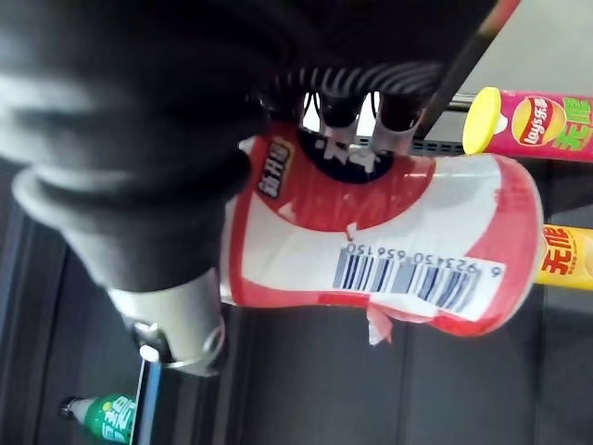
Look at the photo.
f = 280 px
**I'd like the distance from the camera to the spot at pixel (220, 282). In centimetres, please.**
8.4 centimetres

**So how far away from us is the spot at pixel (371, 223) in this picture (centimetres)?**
8.9 centimetres

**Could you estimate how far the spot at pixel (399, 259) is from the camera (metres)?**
0.087 metres

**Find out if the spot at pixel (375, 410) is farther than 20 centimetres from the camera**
yes

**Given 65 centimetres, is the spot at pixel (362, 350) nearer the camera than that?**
yes

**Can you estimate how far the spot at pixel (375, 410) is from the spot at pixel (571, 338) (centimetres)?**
33.2 centimetres

